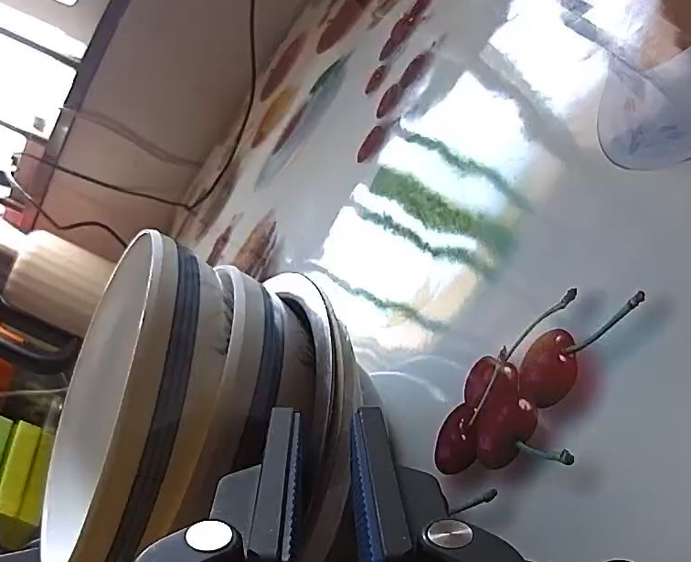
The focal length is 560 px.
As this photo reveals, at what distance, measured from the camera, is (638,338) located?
0.351ft

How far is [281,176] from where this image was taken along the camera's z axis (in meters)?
0.392

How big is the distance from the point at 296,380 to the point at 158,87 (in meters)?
0.678

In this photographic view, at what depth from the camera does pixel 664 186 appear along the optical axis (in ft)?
0.376

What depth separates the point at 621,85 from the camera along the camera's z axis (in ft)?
0.452

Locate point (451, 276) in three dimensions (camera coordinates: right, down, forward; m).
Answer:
(0.033, -0.001, 0.175)

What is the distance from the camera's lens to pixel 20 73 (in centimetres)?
68.4

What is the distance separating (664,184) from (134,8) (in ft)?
2.300

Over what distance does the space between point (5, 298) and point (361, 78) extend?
51.7 centimetres

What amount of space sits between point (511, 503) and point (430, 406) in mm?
45

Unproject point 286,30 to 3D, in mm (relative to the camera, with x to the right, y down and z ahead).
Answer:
(-73, -321, 668)

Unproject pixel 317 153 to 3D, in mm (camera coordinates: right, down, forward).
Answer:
(-17, -79, 341)

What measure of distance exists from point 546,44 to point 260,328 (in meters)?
0.137

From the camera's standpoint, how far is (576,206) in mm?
139

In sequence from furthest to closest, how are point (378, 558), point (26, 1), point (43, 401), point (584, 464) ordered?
point (43, 401) → point (26, 1) → point (584, 464) → point (378, 558)

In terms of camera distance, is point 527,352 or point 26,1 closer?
point 527,352

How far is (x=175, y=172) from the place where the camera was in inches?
30.88

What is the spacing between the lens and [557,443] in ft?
0.375

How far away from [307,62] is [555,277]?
41.2 cm

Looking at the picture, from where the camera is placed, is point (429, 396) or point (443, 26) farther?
point (443, 26)

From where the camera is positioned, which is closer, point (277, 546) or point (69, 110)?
point (277, 546)

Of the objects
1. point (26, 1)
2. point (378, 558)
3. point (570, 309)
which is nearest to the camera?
point (378, 558)

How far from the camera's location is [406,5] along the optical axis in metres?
0.321
